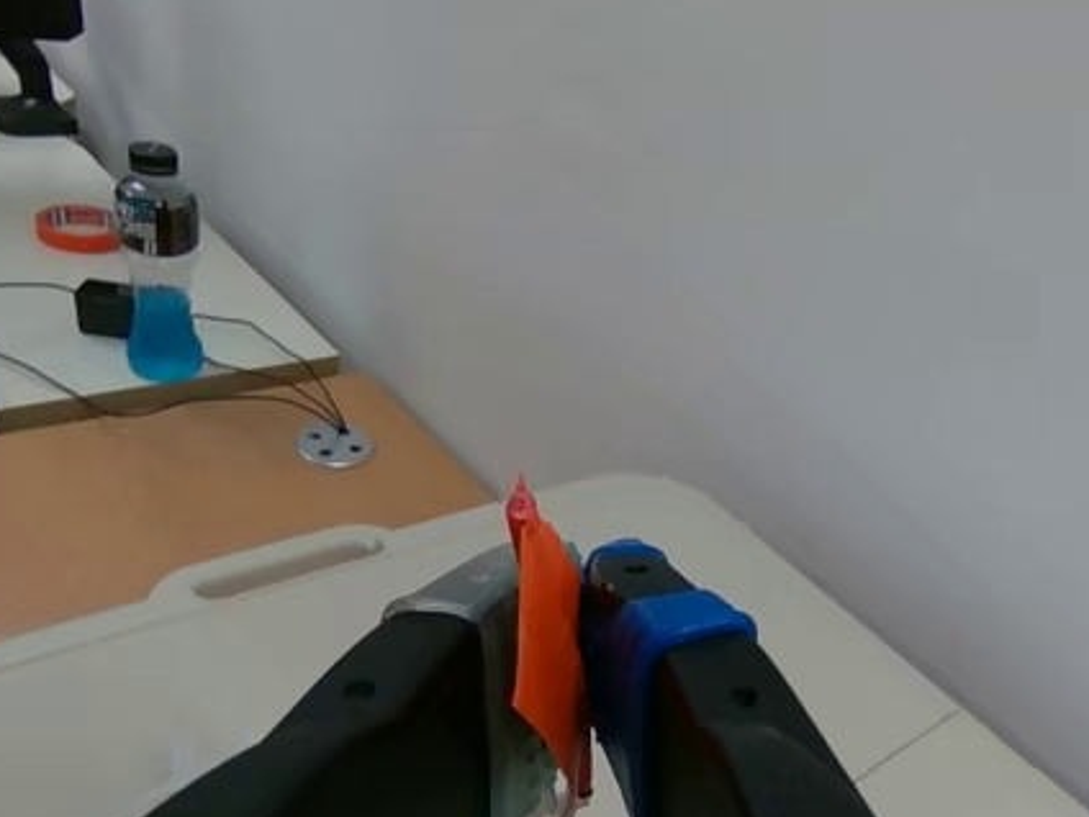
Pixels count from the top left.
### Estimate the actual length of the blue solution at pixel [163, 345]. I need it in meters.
About 0.092 m

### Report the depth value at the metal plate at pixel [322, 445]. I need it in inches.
About 38.6 in

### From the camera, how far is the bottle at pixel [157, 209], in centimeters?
About 87.8 cm

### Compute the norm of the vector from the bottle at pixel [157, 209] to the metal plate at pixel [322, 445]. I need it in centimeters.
About 24.9 cm

